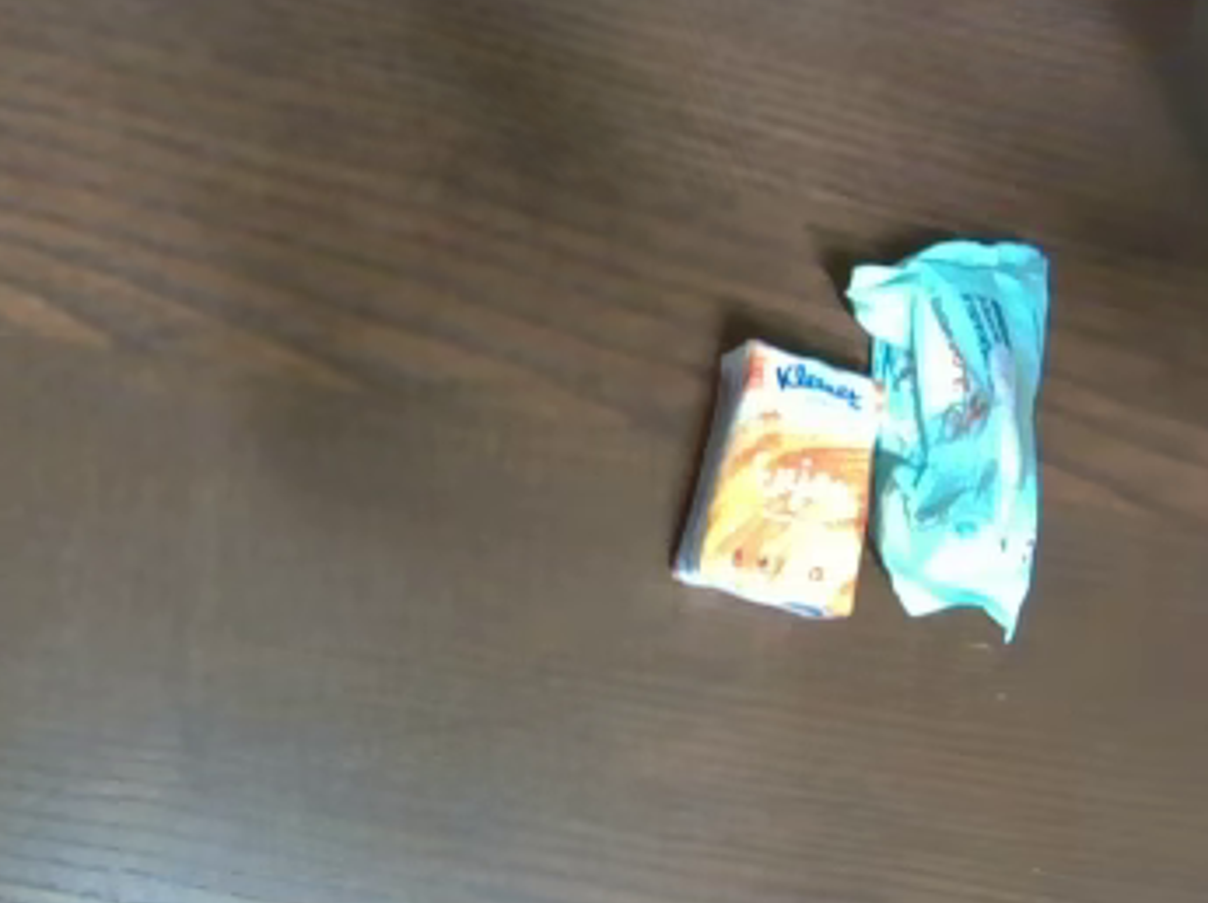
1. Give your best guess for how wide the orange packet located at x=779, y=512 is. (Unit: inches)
Probably around 1.9 inches.
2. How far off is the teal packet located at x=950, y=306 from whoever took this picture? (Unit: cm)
It's roughly 33.8 centimetres from the lens.
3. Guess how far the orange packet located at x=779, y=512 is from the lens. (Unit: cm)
33.3 centimetres from the camera.
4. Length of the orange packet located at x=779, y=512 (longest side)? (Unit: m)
I'd put the orange packet located at x=779, y=512 at 0.074 metres.
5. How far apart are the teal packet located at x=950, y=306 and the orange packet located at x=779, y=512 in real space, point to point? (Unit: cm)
Somewhere around 8.2 centimetres.
